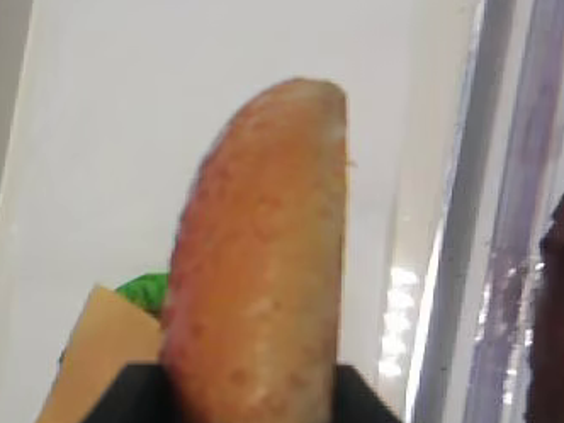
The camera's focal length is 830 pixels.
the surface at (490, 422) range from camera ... 33.6 cm
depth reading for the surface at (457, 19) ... 36.0 cm
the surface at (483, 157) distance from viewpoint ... 34.9 cm
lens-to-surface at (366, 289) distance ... 36.1 cm
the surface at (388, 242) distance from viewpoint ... 35.9 cm
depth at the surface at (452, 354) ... 34.5 cm
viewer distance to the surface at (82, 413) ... 35.1 cm
